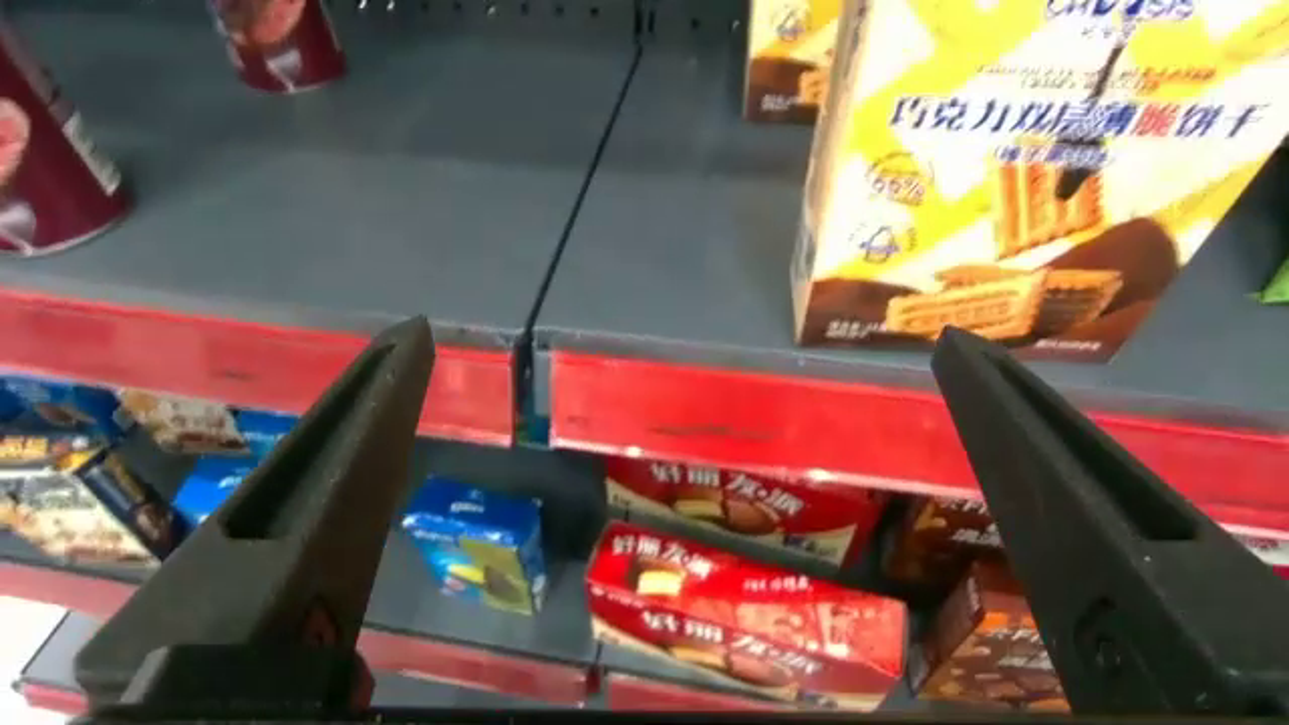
how far is the blue pack near <472, 524> from the yellow-and-brown biscuit box near <1050, 131> in real life
[A] 47.8 cm [B] 22.9 cm
Answer: [A]
Determine the length of the red pack near <798, 637>.
[A] 52.3 cm [B] 16.3 cm [C] 35.5 cm [D] 24.0 cm
Answer: [D]
